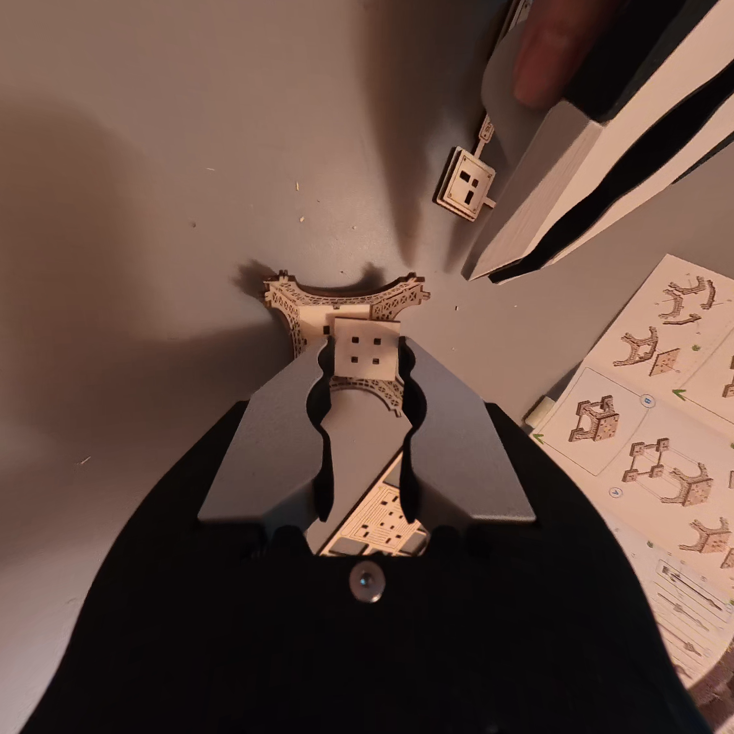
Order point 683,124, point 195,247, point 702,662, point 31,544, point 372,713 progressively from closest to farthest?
point 372,713, point 683,124, point 195,247, point 31,544, point 702,662

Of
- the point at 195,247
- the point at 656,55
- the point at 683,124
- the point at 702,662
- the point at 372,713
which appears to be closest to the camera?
the point at 372,713

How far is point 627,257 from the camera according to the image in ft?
0.686

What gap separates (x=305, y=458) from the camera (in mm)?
75

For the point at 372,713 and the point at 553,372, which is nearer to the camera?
the point at 372,713

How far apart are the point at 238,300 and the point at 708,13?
0.156 m

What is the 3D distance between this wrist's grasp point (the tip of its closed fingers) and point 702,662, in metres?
0.301

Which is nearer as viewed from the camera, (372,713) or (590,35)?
(372,713)

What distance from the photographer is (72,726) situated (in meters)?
0.037

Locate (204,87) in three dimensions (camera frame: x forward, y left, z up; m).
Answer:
(0.111, 0.058, 0.101)

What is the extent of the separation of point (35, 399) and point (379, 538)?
0.714 feet

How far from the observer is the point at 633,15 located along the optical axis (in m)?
0.066

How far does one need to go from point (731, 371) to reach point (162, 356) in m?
0.342

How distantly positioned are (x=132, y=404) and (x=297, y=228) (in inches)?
4.42

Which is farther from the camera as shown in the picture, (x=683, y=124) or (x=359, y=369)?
(x=359, y=369)

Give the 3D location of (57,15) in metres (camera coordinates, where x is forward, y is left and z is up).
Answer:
(0.094, 0.095, 0.108)

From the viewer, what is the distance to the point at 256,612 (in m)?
0.046

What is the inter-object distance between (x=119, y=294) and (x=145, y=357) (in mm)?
28

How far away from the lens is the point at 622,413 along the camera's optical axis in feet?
0.728

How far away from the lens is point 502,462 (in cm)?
7.4

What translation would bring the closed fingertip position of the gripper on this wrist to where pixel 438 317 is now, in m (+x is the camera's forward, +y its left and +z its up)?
(0.028, -0.042, 0.014)

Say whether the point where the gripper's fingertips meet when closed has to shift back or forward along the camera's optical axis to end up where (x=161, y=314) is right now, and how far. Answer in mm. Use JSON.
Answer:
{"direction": "back", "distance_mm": 19}

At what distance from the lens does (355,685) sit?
0.040 metres

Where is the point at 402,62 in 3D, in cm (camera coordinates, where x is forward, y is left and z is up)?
(12.7, -1.5, 12.5)

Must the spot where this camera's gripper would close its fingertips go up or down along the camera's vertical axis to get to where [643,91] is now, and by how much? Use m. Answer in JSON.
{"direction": "up", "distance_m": 0.050}

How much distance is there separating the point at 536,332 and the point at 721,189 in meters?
0.162

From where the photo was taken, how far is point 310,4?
11.1 centimetres
